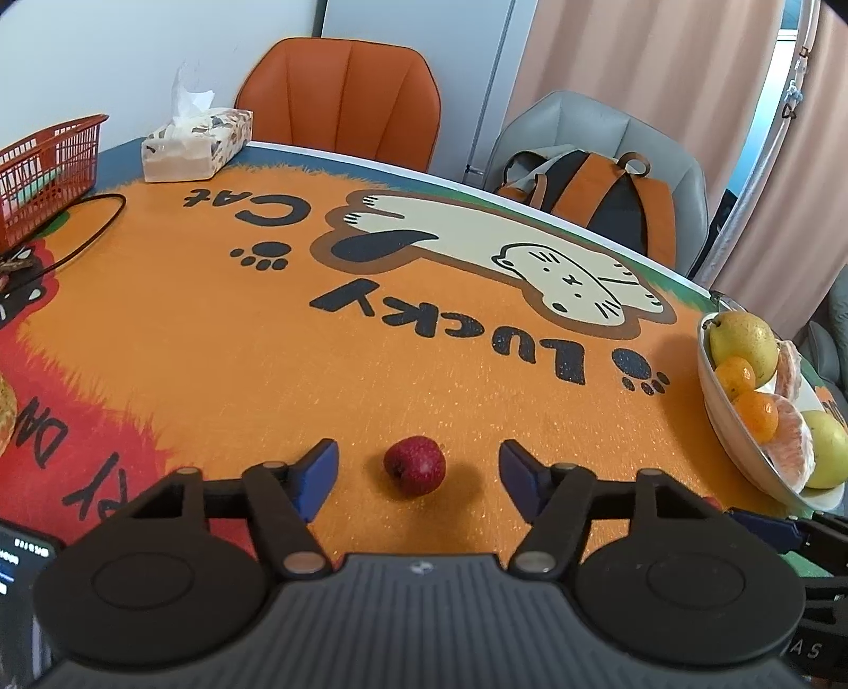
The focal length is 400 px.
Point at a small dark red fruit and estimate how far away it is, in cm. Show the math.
Location: (413, 462)
Endpoints: (402, 439), (429, 491)
Apparent size = √((429 - 402)² + (491 - 439)²) = 59 px
Actual size ≈ 2.4 cm
Depth = focal length · actual size / apparent size = 400 · 2.4 / 59 = 16.3 cm
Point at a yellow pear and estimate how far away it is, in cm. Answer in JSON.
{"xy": [737, 333], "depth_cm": 23.4}
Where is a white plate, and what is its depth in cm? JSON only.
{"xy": [734, 436], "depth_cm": 18.9}
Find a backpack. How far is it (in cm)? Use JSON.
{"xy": [590, 190], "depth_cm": 61.5}
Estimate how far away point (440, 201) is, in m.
0.389
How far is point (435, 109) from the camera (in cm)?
78.1
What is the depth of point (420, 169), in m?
0.858
